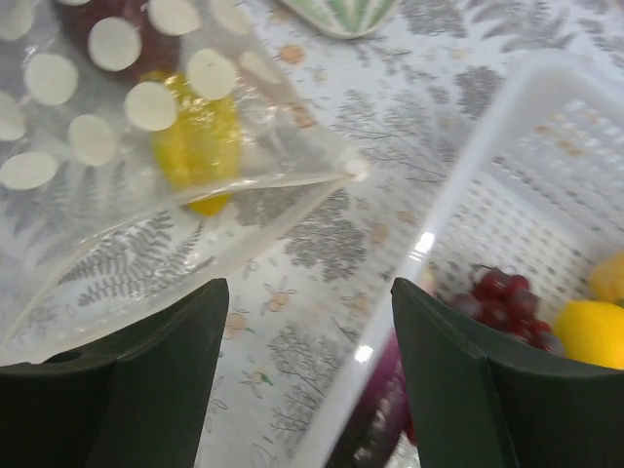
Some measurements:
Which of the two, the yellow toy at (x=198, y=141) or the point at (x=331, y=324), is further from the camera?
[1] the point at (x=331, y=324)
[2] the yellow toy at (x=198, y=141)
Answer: 1
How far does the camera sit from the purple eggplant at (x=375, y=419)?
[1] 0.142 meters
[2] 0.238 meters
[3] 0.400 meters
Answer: 2
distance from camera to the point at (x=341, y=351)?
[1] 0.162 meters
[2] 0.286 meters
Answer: 2
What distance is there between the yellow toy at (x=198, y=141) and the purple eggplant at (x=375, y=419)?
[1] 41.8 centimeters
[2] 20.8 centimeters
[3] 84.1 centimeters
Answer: 2
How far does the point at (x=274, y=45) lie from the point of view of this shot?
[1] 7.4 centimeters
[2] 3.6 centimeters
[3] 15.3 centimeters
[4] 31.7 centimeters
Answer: 4
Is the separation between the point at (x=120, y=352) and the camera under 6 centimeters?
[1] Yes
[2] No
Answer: 2
